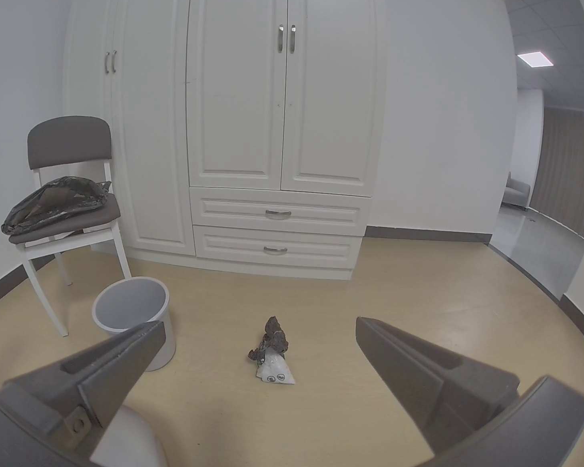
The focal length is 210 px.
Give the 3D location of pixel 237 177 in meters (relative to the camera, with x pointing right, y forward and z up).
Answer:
(-0.220, 0.814, 0.229)

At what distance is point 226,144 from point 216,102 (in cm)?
17.3

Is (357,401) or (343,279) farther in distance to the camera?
(343,279)

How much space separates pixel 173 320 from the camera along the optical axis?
2.282ft

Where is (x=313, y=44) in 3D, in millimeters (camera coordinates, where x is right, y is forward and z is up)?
(111, 602, 693)

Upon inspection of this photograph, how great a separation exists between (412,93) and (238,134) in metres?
1.25

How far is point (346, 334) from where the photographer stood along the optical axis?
2.499ft

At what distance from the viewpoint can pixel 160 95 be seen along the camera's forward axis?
0.63 meters

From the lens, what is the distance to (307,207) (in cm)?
88.0

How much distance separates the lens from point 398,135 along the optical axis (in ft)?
4.20

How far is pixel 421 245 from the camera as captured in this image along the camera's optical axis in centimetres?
155.5

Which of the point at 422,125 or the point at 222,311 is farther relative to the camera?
the point at 422,125

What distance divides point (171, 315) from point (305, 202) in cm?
72.4

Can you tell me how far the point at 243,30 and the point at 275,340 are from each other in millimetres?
1065

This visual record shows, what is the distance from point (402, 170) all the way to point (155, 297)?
161.5 centimetres

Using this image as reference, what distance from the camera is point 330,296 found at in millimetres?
960

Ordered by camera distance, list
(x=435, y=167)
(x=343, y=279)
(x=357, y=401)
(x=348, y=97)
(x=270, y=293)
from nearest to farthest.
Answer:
(x=357, y=401) < (x=348, y=97) < (x=270, y=293) < (x=343, y=279) < (x=435, y=167)

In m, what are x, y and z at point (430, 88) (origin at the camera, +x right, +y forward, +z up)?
(1.010, 1.133, 0.965)

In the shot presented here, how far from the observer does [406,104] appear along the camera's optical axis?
1.19 m

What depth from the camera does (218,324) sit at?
72.5 centimetres

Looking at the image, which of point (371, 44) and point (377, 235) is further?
point (377, 235)

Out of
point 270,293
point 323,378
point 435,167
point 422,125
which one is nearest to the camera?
point 323,378

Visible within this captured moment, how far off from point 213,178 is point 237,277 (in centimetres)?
49.6
